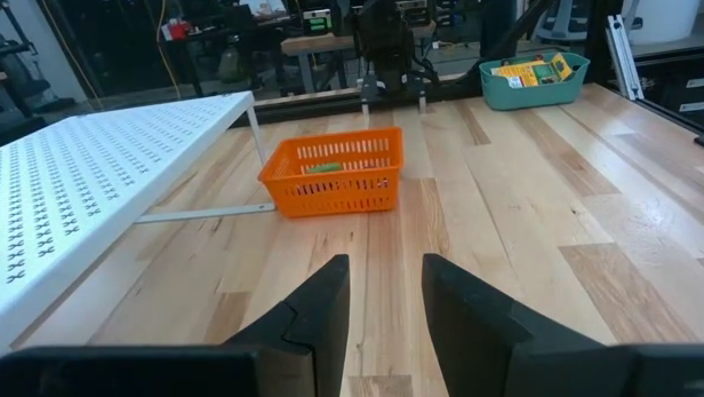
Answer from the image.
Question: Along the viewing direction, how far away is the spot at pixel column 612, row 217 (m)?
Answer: Roughly 0.338 meters.

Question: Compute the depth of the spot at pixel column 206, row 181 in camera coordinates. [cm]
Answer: Maybe 55.5 centimeters.

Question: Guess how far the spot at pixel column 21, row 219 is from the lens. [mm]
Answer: Around 204 millimeters.

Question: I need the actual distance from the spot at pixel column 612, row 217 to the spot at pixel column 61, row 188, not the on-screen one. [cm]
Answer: approx 44.0 centimeters

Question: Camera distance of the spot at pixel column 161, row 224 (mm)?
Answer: It's roughly 463 millimeters from the lens.

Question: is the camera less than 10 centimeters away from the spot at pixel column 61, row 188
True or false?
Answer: false

